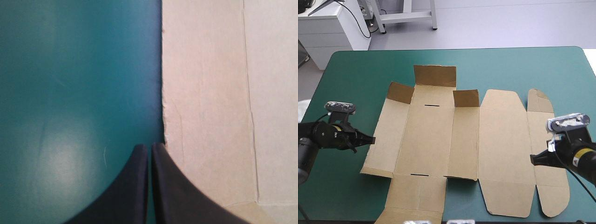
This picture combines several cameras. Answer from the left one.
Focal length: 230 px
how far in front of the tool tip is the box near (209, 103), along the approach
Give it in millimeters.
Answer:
Roughly 127 mm ahead of the tips.
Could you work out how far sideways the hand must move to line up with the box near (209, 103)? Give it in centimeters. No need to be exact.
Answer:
Estimate: 7 cm to the right.
